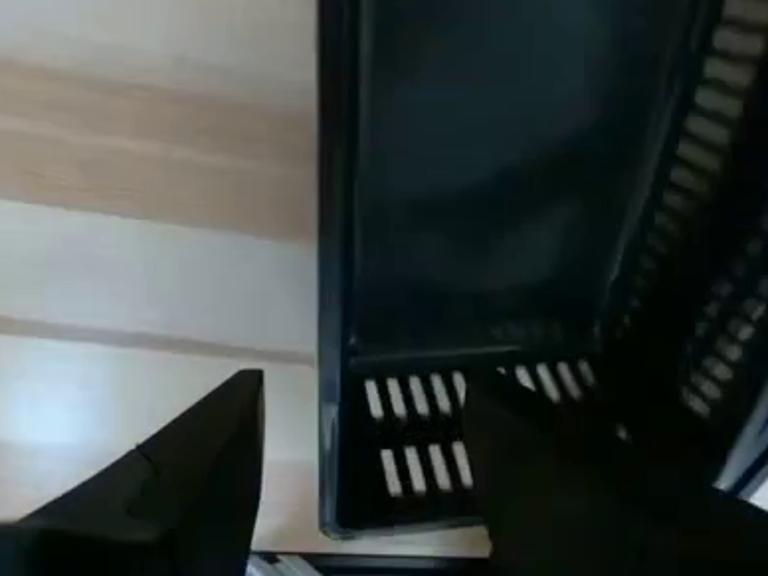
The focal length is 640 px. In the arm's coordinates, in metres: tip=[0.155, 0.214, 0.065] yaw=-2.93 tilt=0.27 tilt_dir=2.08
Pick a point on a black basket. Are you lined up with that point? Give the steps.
Black basket: pixel (596, 224)
Where the gripper would land: (315, 174)
Gap right in the image ~ 0.088 m
Gap up in the image ~ -0.021 m
Image right, in the arm's axes = (cos(yaw), sin(yaw)) = (cos(-2.93), sin(-2.93)) = (-0.978, -0.210)
Image up, in the arm's axes = (-sin(yaw), cos(yaw)) = (0.210, -0.978)
Move = gap right * image right + gap up * image up = 0.088 * (-0.978, -0.210) + (-0.021) * (0.210, -0.978) = (-0.090, 0.002) m
Target = tip + move = (0.155, 0.214) + (-0.090, 0.002) = (0.065, 0.216) m
Distance to move = sqrt((-0.090)**2 + 0.002**2) = 0.090 m
Lined up (within 0.02 m)? 0.090 >= 0.02, so no
